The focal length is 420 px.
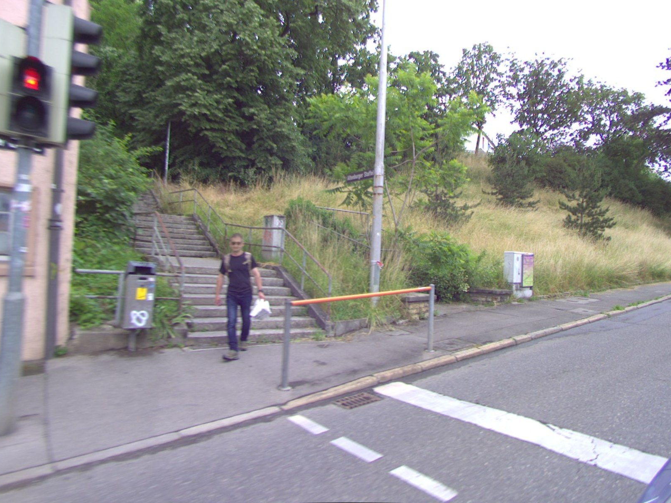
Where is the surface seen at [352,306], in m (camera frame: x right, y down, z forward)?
(0.35, 1.04, 8.23)

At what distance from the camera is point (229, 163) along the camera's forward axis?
20059 millimetres

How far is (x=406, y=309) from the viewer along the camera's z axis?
8644 mm

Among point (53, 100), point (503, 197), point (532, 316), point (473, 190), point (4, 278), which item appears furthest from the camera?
point (473, 190)

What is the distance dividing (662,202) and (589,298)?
3599 cm

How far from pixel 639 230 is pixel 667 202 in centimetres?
1876

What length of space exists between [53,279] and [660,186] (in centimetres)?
4773

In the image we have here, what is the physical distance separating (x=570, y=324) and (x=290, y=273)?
19.5ft

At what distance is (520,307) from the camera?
398 inches

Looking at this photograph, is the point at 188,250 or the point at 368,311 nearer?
the point at 368,311

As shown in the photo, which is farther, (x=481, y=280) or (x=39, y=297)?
(x=481, y=280)

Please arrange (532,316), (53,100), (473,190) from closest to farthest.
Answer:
(53,100) → (532,316) → (473,190)

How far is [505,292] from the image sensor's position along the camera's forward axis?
10.9 m

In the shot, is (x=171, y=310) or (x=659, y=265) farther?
(x=659, y=265)

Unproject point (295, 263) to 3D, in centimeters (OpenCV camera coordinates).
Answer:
(-90, 27, 949)

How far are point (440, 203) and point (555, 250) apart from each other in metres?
5.58

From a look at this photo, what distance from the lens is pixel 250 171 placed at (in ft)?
64.6

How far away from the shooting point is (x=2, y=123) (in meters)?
3.42

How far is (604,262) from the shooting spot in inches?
595

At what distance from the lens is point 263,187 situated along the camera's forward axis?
60.3 ft

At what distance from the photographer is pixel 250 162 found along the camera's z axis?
796 inches

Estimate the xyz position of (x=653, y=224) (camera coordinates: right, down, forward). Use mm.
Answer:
(25438, -2077, 32254)

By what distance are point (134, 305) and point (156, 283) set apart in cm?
37
